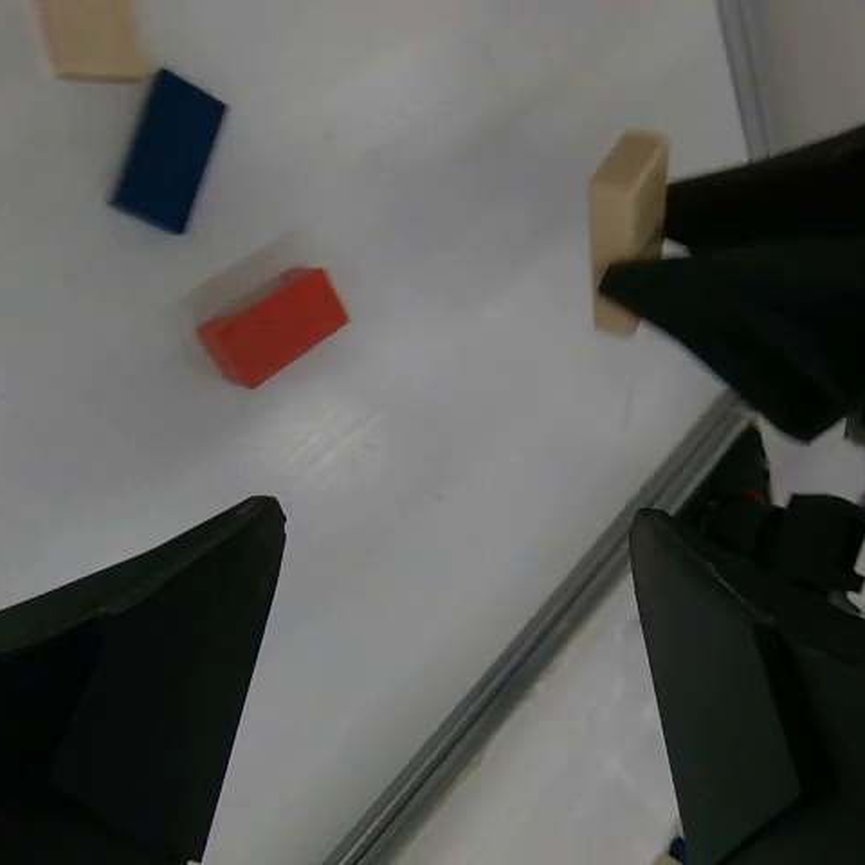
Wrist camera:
Prompt: With x counting up from the image's left edge, would assigning the small pale block seen at (628, 188)'s x to the orange-red block seen at (251, 343) by mistake give an x that is too large or too small?
[A] too large
[B] too small
Response: A

Prompt: If you stuck a marker halfway between the small pale block seen at (628, 188) and the orange-red block seen at (251, 343), which side of the marker would the small pale block seen at (628, 188) be on, right or left?
[A] left
[B] right
Response: B

Prompt: Of left or right, which half of the picture contains the blue block seen at (182, 118)?
[A] right
[B] left
Response: B

Prompt: Which vertical edge of the picture, right or left, is nearest to the blue block seen at (182, 118)?
[A] right
[B] left
Response: B

